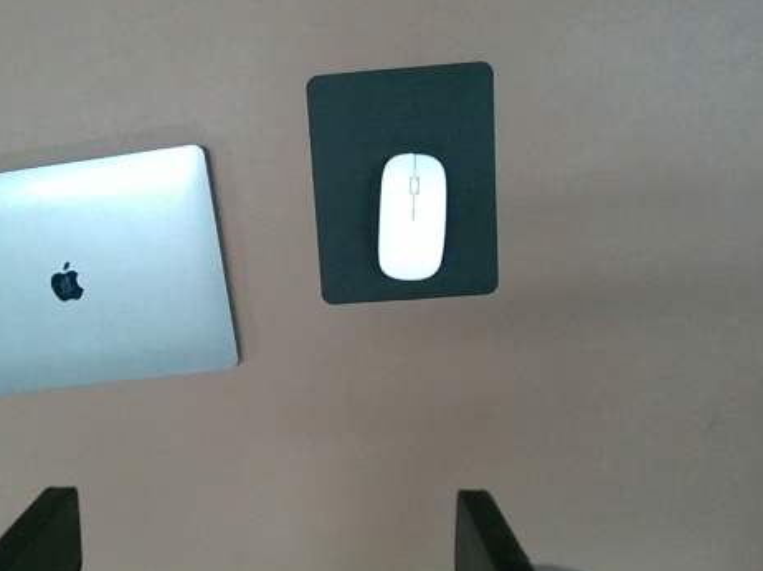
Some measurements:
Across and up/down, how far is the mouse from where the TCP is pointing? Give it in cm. Just 10.2 centimeters right and 10.5 centimeters up.
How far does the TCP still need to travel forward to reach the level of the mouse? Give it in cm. Close to 40.5 centimeters.
